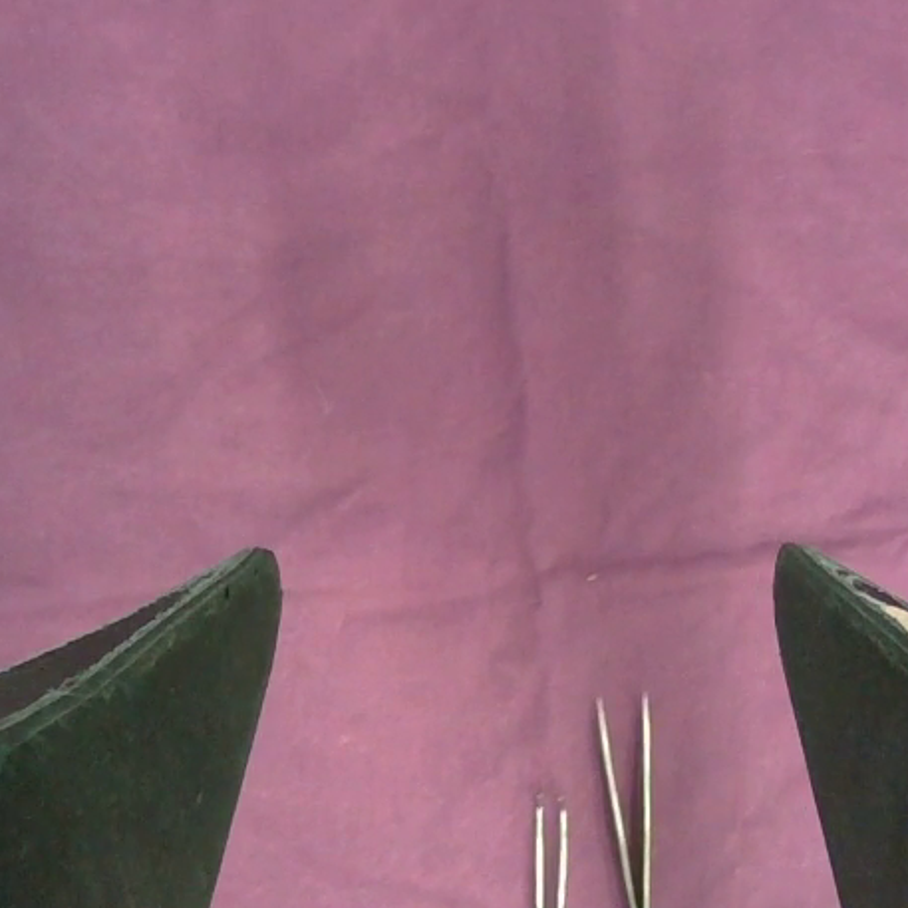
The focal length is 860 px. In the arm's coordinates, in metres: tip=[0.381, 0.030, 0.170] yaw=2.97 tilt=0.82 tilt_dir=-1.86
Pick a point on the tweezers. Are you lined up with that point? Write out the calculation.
Tweezers: pixel (634, 859)
Spot straight below the gripper: (472, 480)
Offset right in the image ≈ 0.060 m
Offset up in the image ≈ -0.148 m
Image right, in the arm's axes = (cos(yaw), sin(yaw)) = (cos(2.97), sin(2.97)) = (-0.985, 0.171)
Image up, in the arm's axes = (-sin(yaw), cos(yaw)) = (-0.171, -0.985)
Move = offset right × image right + offset up × image up = 0.060 × (-0.985, 0.171) + (-0.148) × (-0.171, -0.985) = (-0.034, 0.156) m
New position = tip + move = (0.381, 0.030) + (-0.034, 0.156) = (0.347, 0.186) m
Length of the move = √((-0.034)² + 0.156²) = 0.160 m
Lined up (within 0.02 m)? 0.160 ≥ 0.02, so no
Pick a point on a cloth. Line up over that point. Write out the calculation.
Cloth: pixel (505, 293)
Spot straight below the gripper: (472, 480)
Offset right in the image ≈ 0.012 m
Offset up in the image ≈ 0.065 m
Image right, in the arm's axes = (cos(yaw), sin(yaw)) = (cos(2.97), sin(2.97)) = (-0.985, 0.171)
Image up, in the arm's axes = (-sin(yaw), cos(yaw)) = (-0.171, -0.985)
Move = offset right × image right + offset up × image up = 0.012 × (-0.985, 0.171) + 0.065 × (-0.171, -0.985) = (-0.023, -0.062) m
New position = tip + move = (0.381, 0.030) + (-0.023, -0.062) = (0.358, -0.032) m
Length of the move = √((-0.023)² + (-0.062)²) = 0.066 m
Lined up to begin with (within 0.02 m)? 0.066 ≥ 0.02, so no
